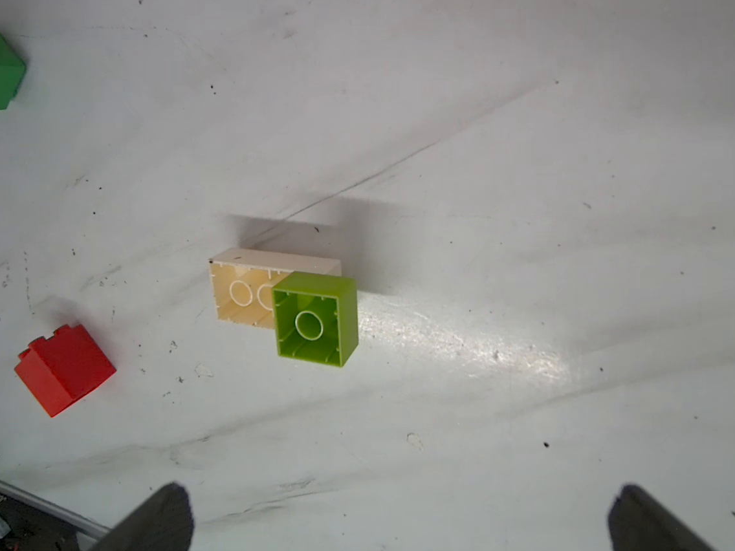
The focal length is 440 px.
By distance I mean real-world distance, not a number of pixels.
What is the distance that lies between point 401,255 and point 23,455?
38.9 cm

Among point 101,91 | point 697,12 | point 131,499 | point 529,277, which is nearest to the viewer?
point 697,12

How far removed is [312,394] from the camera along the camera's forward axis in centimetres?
25.4

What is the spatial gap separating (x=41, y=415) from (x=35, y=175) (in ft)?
0.618

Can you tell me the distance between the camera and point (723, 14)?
0.135 metres

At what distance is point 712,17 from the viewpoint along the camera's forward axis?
0.448 feet

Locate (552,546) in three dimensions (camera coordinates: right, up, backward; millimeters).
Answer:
(100, -136, -229)

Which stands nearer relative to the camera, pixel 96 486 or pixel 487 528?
pixel 487 528

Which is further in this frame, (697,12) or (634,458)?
(634,458)

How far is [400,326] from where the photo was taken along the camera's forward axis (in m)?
0.218

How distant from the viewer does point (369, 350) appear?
0.754ft

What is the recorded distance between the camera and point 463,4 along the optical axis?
0.532 ft

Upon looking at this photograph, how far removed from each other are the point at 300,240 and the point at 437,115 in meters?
0.089

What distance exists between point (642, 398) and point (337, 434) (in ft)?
0.528

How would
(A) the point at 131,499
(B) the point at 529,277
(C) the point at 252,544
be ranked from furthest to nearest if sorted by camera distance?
(A) the point at 131,499 → (C) the point at 252,544 → (B) the point at 529,277

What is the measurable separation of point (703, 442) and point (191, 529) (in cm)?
20.6

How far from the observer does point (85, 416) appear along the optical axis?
341 millimetres

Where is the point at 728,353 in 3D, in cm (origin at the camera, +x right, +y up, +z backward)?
(14.8, -3.0, -16.7)

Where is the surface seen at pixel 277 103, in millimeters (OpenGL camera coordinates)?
(-41, 74, -203)

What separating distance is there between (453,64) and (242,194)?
0.392ft

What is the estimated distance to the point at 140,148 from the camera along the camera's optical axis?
0.240 meters

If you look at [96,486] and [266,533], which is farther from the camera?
[96,486]

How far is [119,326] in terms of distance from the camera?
11.59 inches
